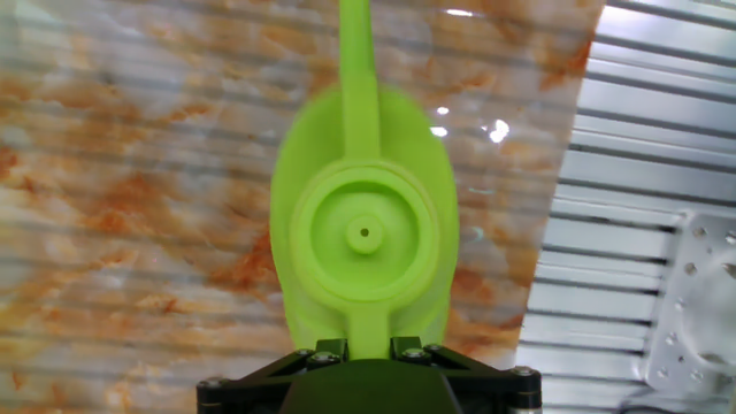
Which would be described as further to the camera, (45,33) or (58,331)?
(58,331)

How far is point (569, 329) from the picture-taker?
25.08 inches

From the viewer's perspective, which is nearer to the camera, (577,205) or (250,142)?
(250,142)

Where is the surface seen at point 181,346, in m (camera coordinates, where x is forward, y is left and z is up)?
(0.580, 0.213, -0.147)

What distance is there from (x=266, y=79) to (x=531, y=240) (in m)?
0.349

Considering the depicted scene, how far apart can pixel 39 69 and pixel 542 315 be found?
0.605 meters

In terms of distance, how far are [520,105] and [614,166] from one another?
0.449ft

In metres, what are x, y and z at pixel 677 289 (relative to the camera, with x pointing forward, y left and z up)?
(0.633, -0.371, -0.091)

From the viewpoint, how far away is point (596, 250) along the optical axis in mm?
622

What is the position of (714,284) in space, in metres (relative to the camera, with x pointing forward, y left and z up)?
(0.618, -0.407, -0.083)

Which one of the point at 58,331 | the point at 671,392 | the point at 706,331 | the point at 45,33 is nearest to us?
the point at 45,33

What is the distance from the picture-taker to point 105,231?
546 mm

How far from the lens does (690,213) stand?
62.4 centimetres

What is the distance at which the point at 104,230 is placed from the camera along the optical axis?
546 millimetres

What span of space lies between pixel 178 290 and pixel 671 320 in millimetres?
584

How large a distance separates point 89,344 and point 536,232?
515 millimetres

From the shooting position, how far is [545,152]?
0.591m

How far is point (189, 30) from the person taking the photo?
1.705ft

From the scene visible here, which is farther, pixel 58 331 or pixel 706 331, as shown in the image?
pixel 706 331

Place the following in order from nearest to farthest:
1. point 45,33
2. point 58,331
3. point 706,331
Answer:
1. point 45,33
2. point 58,331
3. point 706,331

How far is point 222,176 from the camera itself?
1.806 feet

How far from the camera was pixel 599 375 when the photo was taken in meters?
0.654

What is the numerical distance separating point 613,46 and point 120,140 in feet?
1.764
